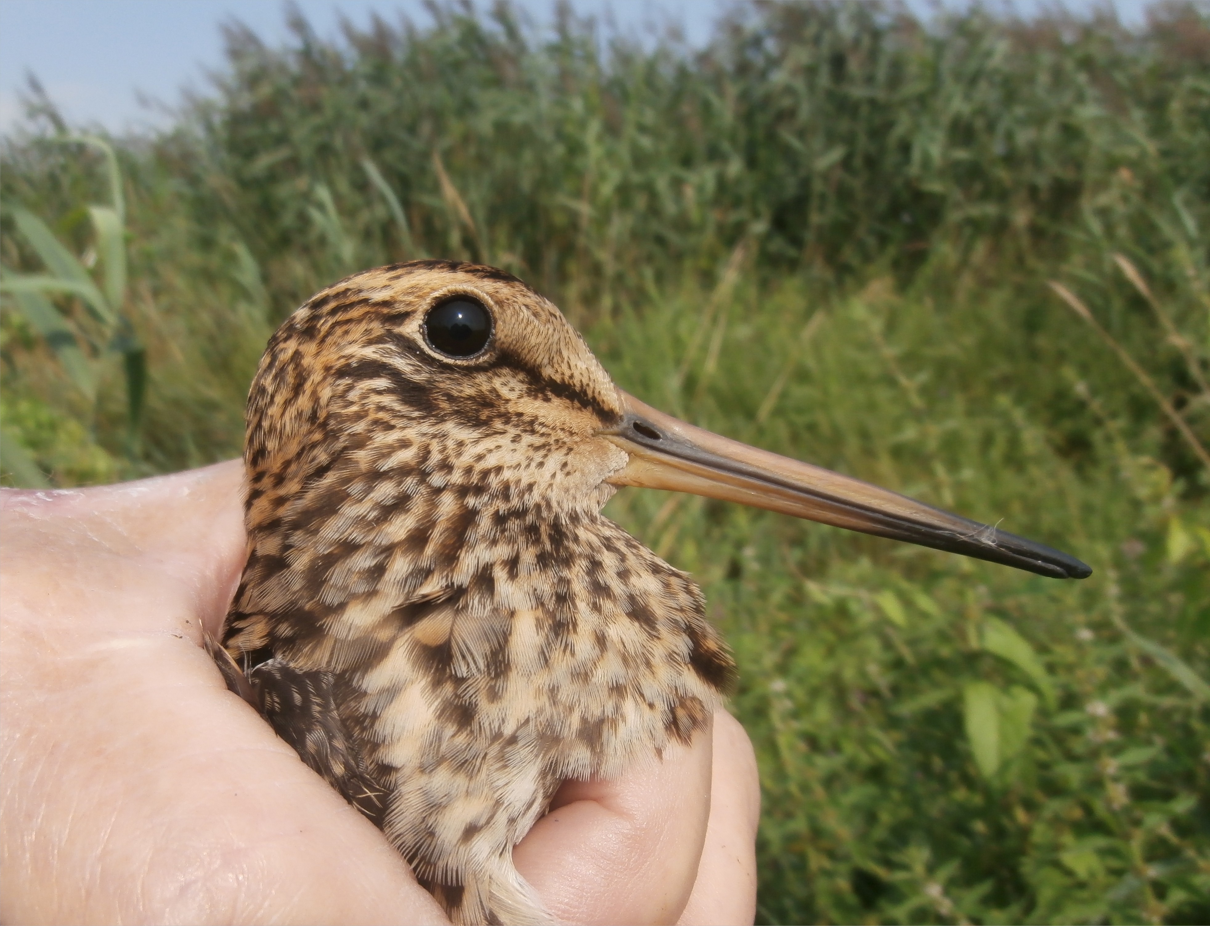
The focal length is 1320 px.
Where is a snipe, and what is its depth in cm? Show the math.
Location: (487, 564)
Endpoints: (251, 479), (1079, 576)
Size in pixels = √((1079 - 251)² + (576 - 479)²) = 834 px
Physical size ≈ 10.3 cm
Depth = focal length · physical size / size in pixels = 1320 · 10.3 / 834 = 16.3 cm
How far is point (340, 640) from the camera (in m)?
0.16
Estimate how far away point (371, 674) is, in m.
0.15
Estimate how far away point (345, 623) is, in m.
0.16
